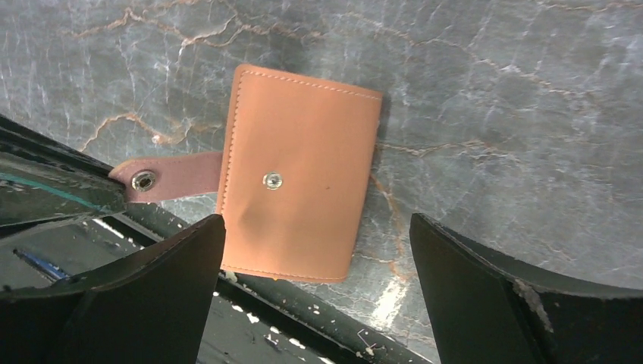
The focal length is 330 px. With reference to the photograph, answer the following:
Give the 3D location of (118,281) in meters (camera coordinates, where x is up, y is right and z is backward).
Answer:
(-0.023, -0.046, -0.075)

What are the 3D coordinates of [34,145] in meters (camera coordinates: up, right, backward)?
(0.013, -0.096, -0.109)

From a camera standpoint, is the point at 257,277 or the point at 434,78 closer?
the point at 434,78

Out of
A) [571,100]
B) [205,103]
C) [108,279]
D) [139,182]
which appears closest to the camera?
[108,279]

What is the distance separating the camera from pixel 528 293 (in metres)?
0.066

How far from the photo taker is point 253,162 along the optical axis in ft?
0.518

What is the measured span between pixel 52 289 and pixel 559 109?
7.84 inches

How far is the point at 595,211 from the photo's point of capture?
15.7 centimetres

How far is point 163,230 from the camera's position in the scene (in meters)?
0.236

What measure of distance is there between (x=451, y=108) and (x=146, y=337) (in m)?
0.160

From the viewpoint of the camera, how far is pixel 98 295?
0.213 feet

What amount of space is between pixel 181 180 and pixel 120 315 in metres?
0.080

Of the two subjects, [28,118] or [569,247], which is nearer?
[569,247]

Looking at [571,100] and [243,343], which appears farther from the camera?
[243,343]

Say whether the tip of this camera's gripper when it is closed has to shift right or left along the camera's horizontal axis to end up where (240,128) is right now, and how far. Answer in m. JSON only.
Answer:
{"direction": "left", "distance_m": 0.036}

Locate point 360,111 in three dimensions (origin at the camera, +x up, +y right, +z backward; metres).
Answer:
(0.035, 0.020, -0.160)

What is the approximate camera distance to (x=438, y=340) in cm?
11.7

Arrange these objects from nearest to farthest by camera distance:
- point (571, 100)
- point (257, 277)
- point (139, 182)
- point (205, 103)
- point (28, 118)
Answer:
point (139, 182), point (571, 100), point (205, 103), point (257, 277), point (28, 118)

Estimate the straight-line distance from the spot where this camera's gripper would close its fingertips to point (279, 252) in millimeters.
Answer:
33

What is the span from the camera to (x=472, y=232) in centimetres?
17.3

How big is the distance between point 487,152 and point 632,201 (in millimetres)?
67

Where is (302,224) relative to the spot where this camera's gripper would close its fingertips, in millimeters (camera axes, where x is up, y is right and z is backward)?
(-4, -8, -18)

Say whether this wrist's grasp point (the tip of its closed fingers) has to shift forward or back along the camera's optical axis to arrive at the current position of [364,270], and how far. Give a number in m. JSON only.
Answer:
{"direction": "forward", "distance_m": 0.043}

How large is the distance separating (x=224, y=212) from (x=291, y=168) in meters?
0.040

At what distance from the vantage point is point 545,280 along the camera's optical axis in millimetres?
73

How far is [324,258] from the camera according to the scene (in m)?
0.173
